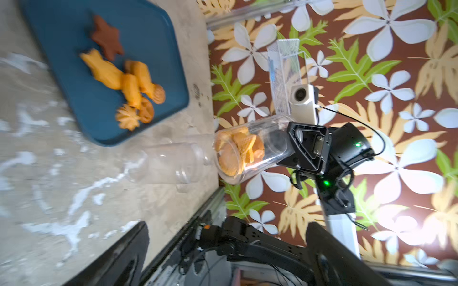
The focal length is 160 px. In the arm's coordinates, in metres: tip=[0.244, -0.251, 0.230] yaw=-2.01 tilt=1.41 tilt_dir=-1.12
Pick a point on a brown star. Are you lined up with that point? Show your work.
Brown star: pixel (105, 36)
Spot straight below the gripper: left of the picture
Error right in the picture ≈ 0.003 m
Error up in the picture ≈ 0.236 m
Picture right, in the arm's axes = (cos(yaw), sin(yaw)) = (cos(-2.01), sin(-2.01)) = (-0.425, -0.905)
Picture up, in the arm's axes = (-sin(yaw), cos(yaw)) = (0.905, -0.425)
Move = error right * picture right + error up * picture up = 0.003 * (-0.425, -0.905) + 0.236 * (0.905, -0.425) = (0.212, -0.103) m
Goal = tip + move = (0.244, -0.251) + (0.212, -0.103) = (0.456, -0.354) m
Distance to move = sqrt(0.212^2 + (-0.103)^2) = 0.236 m
Lined up (within 0.02 m)? 0.236 >= 0.02, so no
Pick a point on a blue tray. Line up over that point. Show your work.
Blue tray: pixel (61, 24)
Spot straight below the gripper: left of the picture
Error right in the picture ≈ -0.033 m, ignoring height (the point only appears right of the landing spot because of the viewpoint)
Error up in the picture ≈ 0.214 m
Picture right, in the arm's axes = (cos(yaw), sin(yaw)) = (cos(-2.01), sin(-2.01)) = (-0.425, -0.905)
Picture up, in the arm's axes = (-sin(yaw), cos(yaw)) = (0.905, -0.425)
Move = error right * picture right + error up * picture up = -0.033 * (-0.425, -0.905) + 0.214 * (0.905, -0.425) = (0.208, -0.061) m
Goal = tip + move = (0.244, -0.251) + (0.208, -0.061) = (0.452, -0.312) m
Distance to move = sqrt(0.208^2 + (-0.061)^2) = 0.217 m
Lined up before moving (within 0.02 m)? 0.217 >= 0.02, so no
